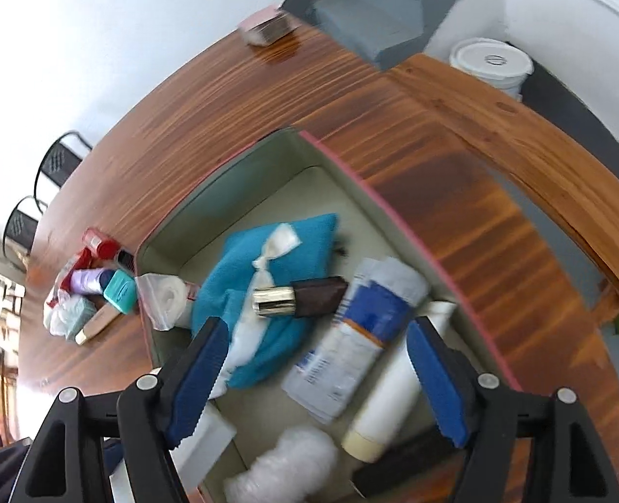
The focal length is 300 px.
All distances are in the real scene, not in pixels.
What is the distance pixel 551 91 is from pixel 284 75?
1.036 meters

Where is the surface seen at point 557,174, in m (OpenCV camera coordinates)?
(0.501, -0.151, 0.436)

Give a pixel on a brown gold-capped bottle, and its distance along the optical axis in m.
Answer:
[303, 298], 0.180 m

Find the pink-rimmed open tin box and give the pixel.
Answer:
(366, 218)

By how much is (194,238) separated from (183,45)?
1.766 m

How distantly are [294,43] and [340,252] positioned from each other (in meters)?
0.377

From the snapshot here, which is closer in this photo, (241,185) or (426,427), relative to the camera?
(426,427)

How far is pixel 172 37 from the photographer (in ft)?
4.235

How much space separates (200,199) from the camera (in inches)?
9.25

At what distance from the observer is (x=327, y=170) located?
25.0cm

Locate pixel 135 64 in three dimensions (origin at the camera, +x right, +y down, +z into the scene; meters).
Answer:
(-1.082, -1.135, 1.347)

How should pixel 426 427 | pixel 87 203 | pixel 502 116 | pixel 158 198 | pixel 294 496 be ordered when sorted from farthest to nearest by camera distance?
pixel 502 116, pixel 87 203, pixel 158 198, pixel 426 427, pixel 294 496

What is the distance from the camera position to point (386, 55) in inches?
36.15

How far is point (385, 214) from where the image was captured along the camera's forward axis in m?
0.162

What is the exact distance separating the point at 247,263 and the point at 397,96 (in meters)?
0.217

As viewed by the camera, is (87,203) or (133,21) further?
(133,21)

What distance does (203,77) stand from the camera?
18.53 inches

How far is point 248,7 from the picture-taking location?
4.189 ft

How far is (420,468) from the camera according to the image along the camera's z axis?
12.2 cm
